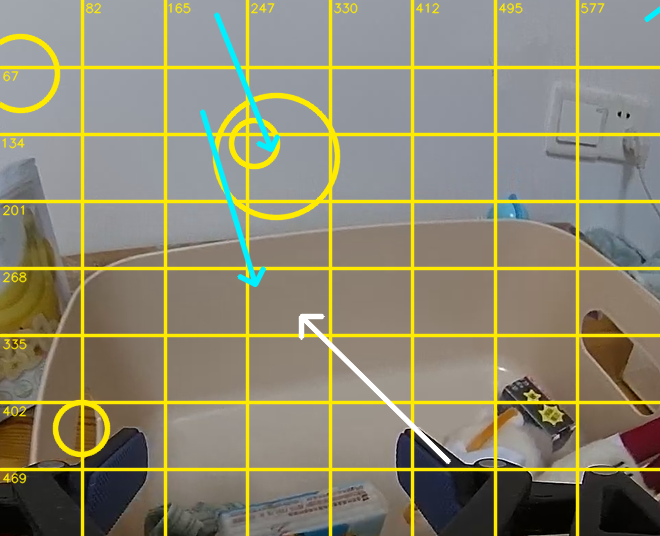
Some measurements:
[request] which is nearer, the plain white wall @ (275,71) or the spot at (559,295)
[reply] the spot at (559,295)
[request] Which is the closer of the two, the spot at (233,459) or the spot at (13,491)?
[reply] the spot at (13,491)
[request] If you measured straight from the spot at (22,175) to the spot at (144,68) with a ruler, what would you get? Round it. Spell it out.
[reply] eighteen centimetres
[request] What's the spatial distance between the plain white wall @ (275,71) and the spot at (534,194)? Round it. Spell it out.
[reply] thirty-five centimetres
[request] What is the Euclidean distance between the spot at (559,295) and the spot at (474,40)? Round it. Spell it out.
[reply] thirty-one centimetres
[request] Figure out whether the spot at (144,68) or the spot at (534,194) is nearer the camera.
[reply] the spot at (144,68)
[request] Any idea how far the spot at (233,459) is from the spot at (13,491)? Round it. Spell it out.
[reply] twenty-two centimetres
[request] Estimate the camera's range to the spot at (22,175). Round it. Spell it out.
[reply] thirty centimetres
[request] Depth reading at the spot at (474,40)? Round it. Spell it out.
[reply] forty-nine centimetres
